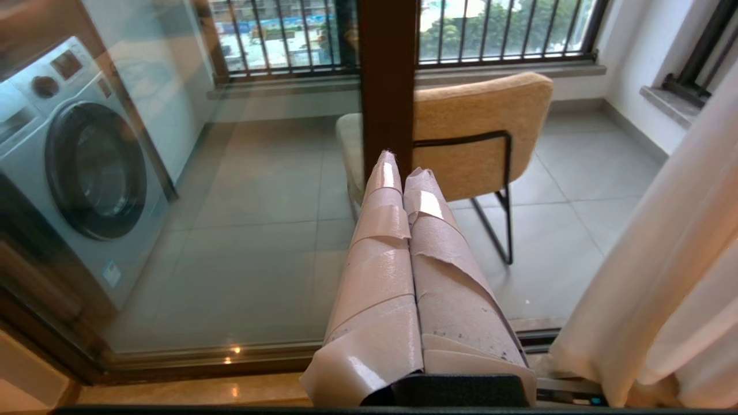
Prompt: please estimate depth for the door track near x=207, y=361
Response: About 115.2 centimetres.

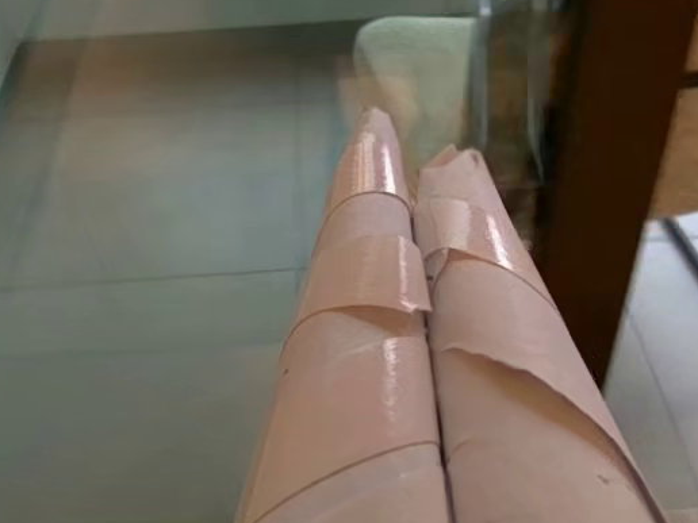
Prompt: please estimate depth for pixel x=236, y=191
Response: About 72.6 centimetres.

